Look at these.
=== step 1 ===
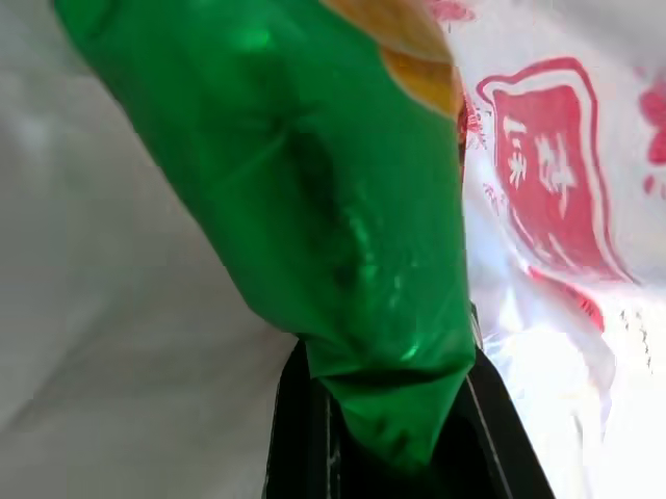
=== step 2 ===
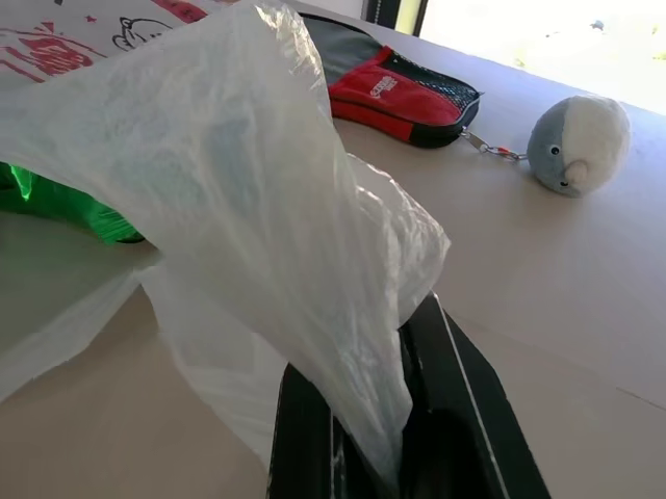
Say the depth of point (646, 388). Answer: That's 0.218 meters.
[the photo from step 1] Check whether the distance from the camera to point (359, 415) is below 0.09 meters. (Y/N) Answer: Y
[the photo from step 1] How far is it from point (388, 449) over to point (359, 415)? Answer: I'd say 0.007 meters.
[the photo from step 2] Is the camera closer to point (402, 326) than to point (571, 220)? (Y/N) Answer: Y
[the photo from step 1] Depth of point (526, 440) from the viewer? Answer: Point (526, 440) sits about 0.060 meters away.
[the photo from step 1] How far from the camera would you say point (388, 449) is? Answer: Looks like 0.059 meters.
